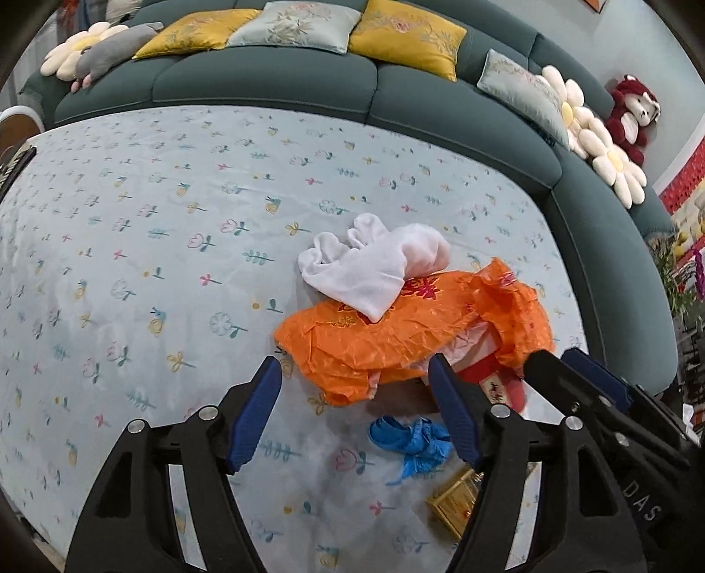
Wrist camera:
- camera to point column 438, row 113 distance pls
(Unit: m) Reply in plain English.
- Point column 438, row 113 lies at roughly 0.620 m from the camera.
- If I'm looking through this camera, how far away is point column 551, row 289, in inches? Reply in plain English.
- From the viewpoint of this photo, point column 551, row 289 is 10.1 in away.
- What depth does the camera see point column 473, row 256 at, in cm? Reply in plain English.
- From where the picture was taken, point column 473, row 256 is about 24.6 cm away.
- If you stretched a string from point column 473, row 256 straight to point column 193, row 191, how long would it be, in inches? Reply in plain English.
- distance from point column 473, row 256 to point column 193, row 191 is roughly 10.9 in
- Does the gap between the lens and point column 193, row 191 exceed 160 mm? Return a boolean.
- true
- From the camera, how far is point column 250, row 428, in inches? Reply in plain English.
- In camera coordinates, point column 250, row 428 has a depth of 3.0 in.
